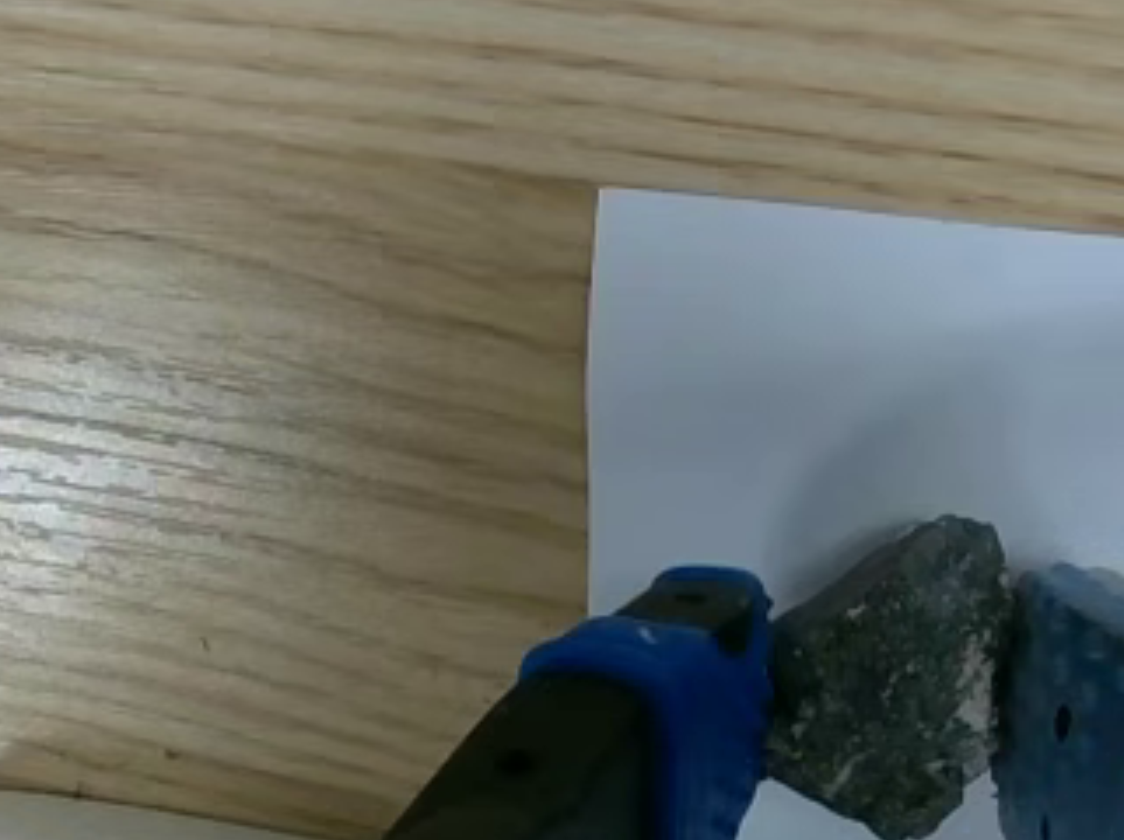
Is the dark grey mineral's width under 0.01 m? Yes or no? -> no
